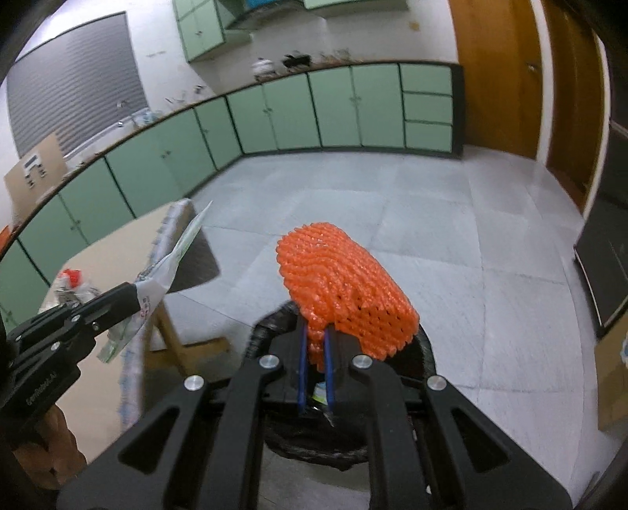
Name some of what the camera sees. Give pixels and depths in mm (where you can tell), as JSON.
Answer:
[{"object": "wrapper", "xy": [172, 263], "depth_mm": 149}, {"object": "orange foam net sleeve", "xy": [341, 290]}]

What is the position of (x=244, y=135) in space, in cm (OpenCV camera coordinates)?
(-72.9, -122.6, 214.6)

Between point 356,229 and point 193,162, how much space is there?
159.9 centimetres

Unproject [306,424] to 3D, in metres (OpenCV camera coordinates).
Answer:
(-0.021, 0.343, 0.407)

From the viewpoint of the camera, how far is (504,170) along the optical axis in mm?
1362

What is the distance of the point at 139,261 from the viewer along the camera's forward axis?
0.329 meters

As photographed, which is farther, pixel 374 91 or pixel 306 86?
pixel 306 86

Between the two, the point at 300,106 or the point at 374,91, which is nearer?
the point at 374,91

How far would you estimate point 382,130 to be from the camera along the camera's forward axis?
1.626 m

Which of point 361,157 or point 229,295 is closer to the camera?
point 229,295

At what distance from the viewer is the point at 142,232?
40.9cm

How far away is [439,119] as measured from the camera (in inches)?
53.53

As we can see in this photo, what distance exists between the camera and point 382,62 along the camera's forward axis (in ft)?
4.047

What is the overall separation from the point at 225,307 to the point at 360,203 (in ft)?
2.808

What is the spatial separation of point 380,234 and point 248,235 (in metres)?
0.673

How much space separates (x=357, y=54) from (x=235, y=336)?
238.0 cm

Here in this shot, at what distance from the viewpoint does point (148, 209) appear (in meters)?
1.509

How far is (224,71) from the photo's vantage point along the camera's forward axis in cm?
211.5
